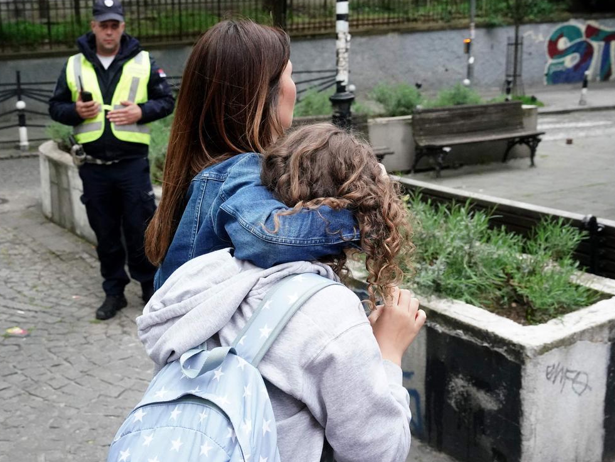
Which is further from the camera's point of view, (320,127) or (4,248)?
(4,248)

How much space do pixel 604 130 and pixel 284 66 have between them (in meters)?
15.8

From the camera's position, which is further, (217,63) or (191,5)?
(191,5)

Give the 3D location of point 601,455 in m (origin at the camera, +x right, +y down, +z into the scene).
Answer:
(1.32, 1.00, 3.59)

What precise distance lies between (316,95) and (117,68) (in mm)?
6407

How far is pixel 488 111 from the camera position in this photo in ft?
39.1

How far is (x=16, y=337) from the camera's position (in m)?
5.25

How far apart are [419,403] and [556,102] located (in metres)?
20.0

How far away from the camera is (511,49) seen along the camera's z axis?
84.5 feet

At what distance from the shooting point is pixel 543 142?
48.3ft

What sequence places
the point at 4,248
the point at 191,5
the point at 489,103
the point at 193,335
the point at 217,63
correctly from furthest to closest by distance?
the point at 191,5, the point at 489,103, the point at 4,248, the point at 217,63, the point at 193,335

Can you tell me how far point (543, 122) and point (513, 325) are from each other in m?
16.1

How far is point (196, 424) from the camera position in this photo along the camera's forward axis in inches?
53.0

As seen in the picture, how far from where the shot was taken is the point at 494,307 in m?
3.87

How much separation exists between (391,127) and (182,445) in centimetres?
1025

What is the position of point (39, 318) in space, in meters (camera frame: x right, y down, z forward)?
(-1.89, 0.62, 5.61)

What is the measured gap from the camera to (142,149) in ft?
18.1

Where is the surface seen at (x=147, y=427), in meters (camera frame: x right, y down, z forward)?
(-0.28, 0.34, 1.38)

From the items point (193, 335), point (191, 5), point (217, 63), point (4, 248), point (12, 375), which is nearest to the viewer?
point (193, 335)

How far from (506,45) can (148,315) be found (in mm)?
26152

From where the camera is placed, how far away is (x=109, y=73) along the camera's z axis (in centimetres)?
544

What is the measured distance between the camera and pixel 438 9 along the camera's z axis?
26.4m

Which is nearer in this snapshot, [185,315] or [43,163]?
[185,315]
